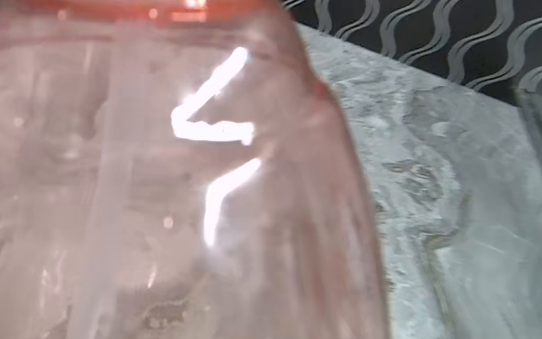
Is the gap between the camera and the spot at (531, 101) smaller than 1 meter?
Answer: yes
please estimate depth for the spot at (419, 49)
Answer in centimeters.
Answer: It's about 62.5 centimeters away.
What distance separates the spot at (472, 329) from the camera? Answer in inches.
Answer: Estimated at 14.2 inches.
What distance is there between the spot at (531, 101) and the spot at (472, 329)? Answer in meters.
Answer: Straight line: 0.353 meters.
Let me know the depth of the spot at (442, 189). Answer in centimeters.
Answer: 45.2 centimeters or so.
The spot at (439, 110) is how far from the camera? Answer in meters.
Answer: That's 0.542 meters.
